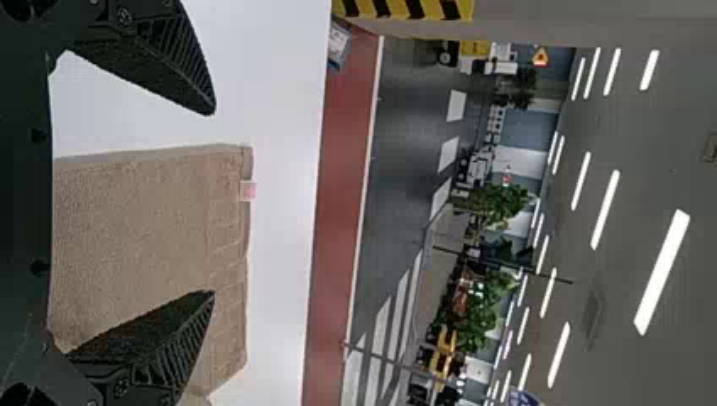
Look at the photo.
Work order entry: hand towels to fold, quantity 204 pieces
Q1. Please report how much more distance separates the camera from point (685, 249) than from the towel at (153, 235). In m, please.
A1. 2.81 metres

Q2. At what distance from the camera does point (430, 229) appear (m)?
A2. 6.75 metres

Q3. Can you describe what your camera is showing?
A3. A brown cloth lies on a white surface near my black gripper fingers, with a large hall containing green plants and painted floor markings beyond, all seen sideways.

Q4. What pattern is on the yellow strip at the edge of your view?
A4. Black diagonal stripes

Q5. From point (685, 249), how far is the towel at (153, 235) (m)?
A5. 4.16 metres

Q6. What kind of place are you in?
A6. I'm in a large indoor space with a grey ceiling and rows of strip lights.

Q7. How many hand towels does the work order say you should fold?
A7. The work order says to fold 204 hand towels.

